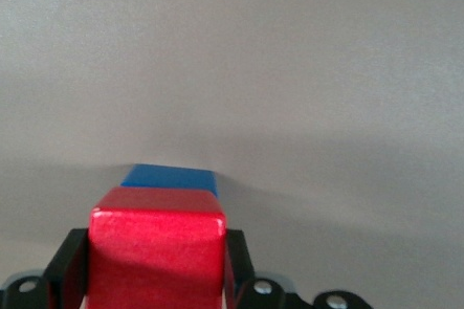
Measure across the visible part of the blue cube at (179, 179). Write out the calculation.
Actual size: about 4.9 cm
Opposite edges: (128, 174), (215, 184)
Size in the image = sqrt((215 - 128)^2 + (184 - 174)^2) = 88 px
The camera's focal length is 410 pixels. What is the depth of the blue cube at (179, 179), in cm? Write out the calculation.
Depth = focal length * actual size / size in the image = 410 * 4.9 / 88 = 22.8 cm
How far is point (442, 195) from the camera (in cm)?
23.8
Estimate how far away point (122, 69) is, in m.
0.240
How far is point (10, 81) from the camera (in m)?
0.242
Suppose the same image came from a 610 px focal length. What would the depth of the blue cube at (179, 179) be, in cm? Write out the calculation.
Depth = focal length * actual size / size in the image = 610 * 4.9 / 88 = 34.0 cm
